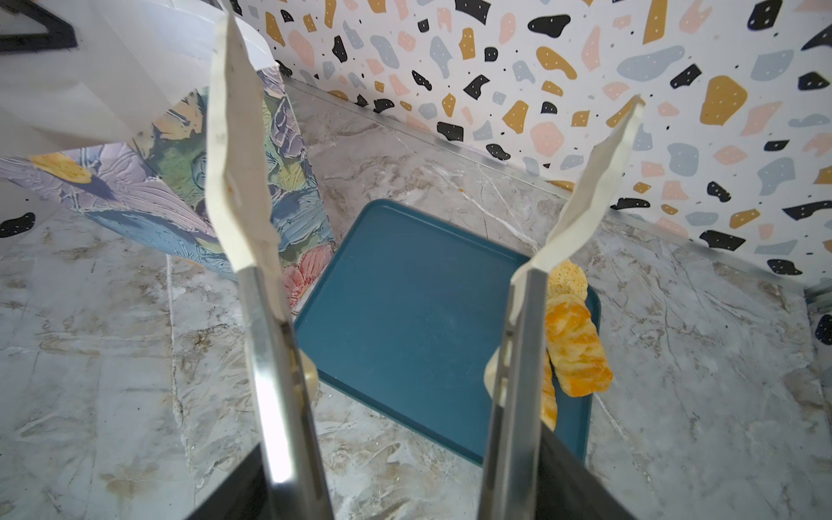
the dark-blue tray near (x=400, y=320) sideways distance from gripper (centimeters; count right as positive) ... -0.9
fingers to the dark-blue tray forward along the gripper's pointing direction (centimeters) ... 25.8
